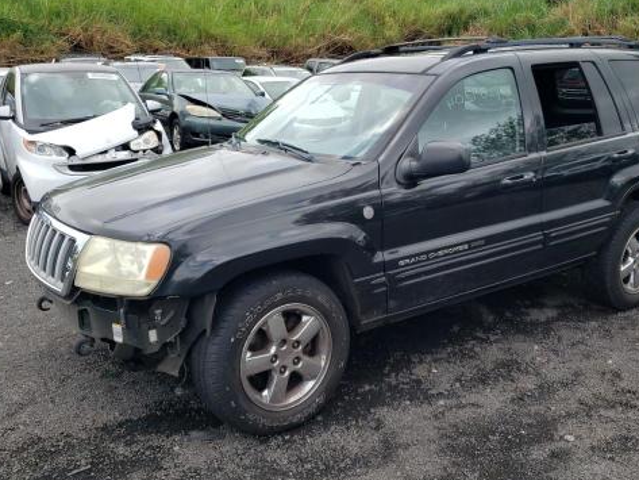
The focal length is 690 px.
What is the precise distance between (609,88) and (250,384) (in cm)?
315

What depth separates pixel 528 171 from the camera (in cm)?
412

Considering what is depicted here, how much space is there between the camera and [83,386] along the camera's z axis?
399 centimetres

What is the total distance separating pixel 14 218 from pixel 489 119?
614 cm

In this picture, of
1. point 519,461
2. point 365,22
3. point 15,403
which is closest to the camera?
point 519,461

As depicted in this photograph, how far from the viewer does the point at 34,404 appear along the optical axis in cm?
380

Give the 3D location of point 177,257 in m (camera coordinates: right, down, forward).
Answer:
(-0.62, 0.08, 3.08)

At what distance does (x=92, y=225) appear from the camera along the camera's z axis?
3.34 metres

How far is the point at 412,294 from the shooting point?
3771 millimetres

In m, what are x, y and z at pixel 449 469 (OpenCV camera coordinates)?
(0.59, 1.04, 3.11)

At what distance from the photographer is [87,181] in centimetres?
404

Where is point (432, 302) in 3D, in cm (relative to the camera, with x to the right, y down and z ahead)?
(64, 35, 388)

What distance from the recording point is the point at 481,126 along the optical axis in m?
4.04

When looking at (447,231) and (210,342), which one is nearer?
(210,342)

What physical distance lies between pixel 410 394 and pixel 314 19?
21.3m

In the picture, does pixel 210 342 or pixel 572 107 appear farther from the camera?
pixel 572 107

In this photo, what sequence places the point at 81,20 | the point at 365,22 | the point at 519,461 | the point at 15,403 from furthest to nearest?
the point at 365,22
the point at 81,20
the point at 15,403
the point at 519,461

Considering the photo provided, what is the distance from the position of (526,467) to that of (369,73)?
2.48m

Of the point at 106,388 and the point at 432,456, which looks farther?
the point at 106,388

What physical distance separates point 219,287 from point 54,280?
0.92 metres

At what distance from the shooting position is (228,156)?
4.12 meters

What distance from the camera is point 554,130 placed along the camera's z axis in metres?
4.32

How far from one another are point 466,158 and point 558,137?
111 cm
